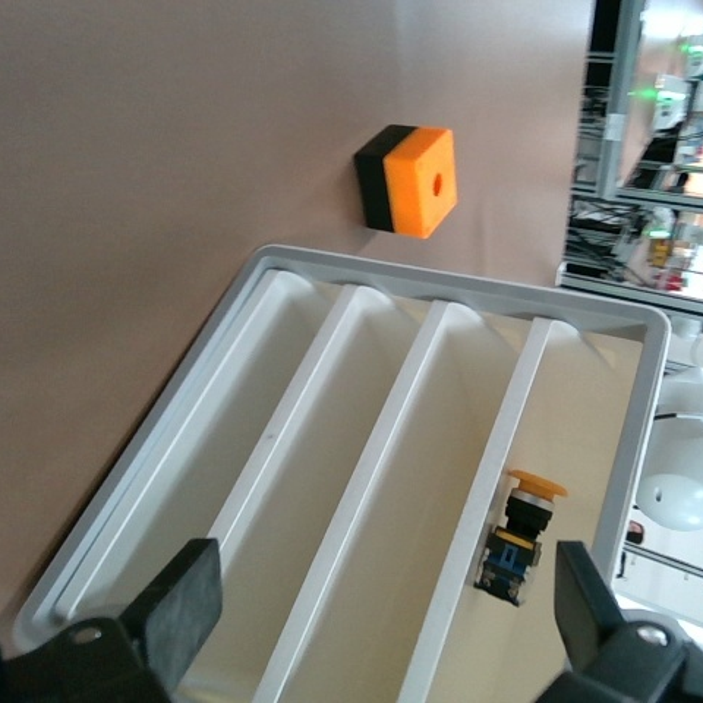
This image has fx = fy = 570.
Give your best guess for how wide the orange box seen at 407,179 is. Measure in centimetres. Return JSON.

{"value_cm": 9.5}

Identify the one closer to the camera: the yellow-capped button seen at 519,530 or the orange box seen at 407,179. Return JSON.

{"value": "yellow-capped button"}

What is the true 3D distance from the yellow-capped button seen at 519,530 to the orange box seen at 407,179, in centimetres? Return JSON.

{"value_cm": 30.7}

